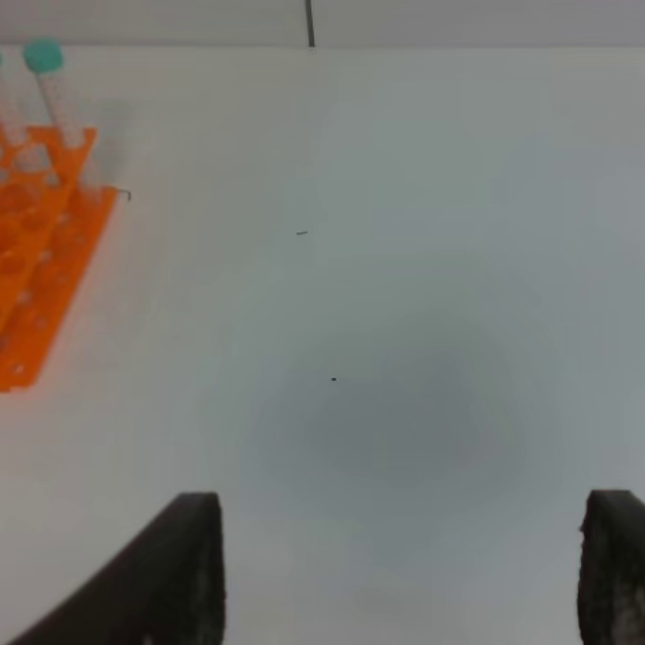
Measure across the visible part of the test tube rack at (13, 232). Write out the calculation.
True size ≈ 12.7 cm
Edge pixels: (21, 171), (21, 385)
Size in pixels = 385 - 171 = 214 px
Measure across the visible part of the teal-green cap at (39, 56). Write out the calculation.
True size ≈ 2.0 cm
Edge pixels: (24, 56), (61, 56)
Size in pixels = 61 - 24 = 37 px
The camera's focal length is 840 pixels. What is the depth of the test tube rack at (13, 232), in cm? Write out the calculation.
Distance = focal length * true size / size in pixels = 840 * 12.7 / 214 = 49.9 cm
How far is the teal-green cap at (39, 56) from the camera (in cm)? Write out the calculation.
Distance = focal length * true size / size in pixels = 840 * 2.0 / 37 = 45.4 cm
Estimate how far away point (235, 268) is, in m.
0.518
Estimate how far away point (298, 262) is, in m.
0.521
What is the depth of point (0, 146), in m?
0.515
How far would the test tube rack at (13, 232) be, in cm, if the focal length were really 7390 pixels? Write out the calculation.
Distance = focal length * true size / size in pixels = 7390 * 12.7 / 214 = 438.6 cm
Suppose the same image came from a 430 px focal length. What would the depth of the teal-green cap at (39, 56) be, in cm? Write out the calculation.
Distance = focal length * true size / size in pixels = 430 * 2.0 / 37 = 23.2 cm
